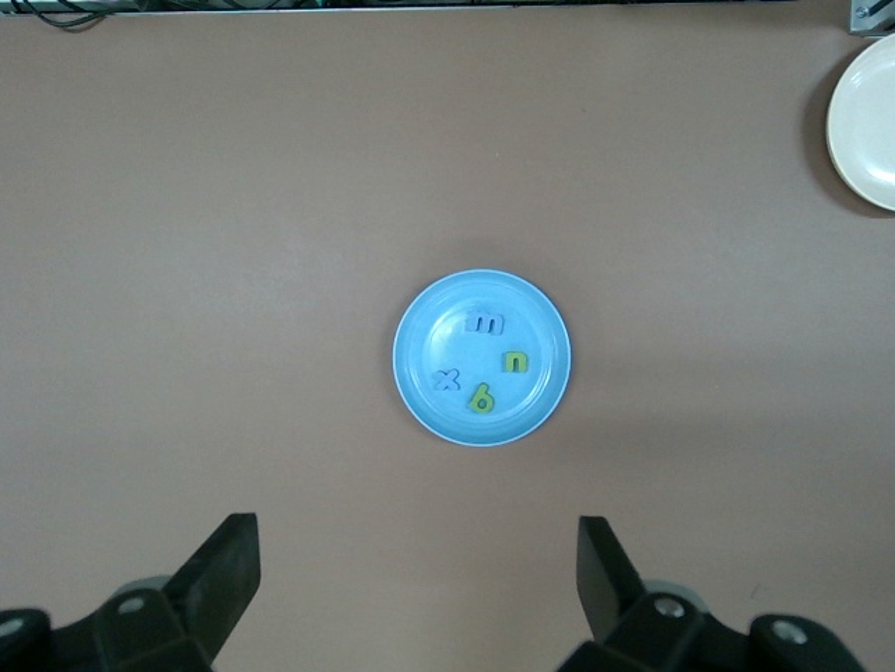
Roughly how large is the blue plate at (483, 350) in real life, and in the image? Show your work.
Actual size ≈ 19.9 cm
Opposite edges: (393, 358), (569, 358)
Size in pixels = 569 − 393 = 176 px
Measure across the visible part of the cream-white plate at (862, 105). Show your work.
Actual size ≈ 15.5 cm
Opposite edges: (860, 53), (860, 195)
Size in pixels = 195 − 53 = 142 px
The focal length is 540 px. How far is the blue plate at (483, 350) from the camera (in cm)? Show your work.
Distance from the camera = focal length × actual size / size in pixels = 540 × 19.9 / 176 = 61.1 cm
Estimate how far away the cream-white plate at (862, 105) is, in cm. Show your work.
Distance from the camera = focal length × actual size / size in pixels = 540 × 15.5 / 142 = 58.9 cm
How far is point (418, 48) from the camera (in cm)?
62.4
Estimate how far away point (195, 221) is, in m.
0.635
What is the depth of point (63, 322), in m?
0.641
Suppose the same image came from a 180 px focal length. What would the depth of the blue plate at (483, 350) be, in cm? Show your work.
Distance from the camera = focal length × actual size / size in pixels = 180 × 19.9 / 176 = 20.4 cm
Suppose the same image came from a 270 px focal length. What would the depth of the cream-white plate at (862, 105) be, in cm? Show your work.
Distance from the camera = focal length × actual size / size in pixels = 270 × 15.5 / 142 = 29.5 cm
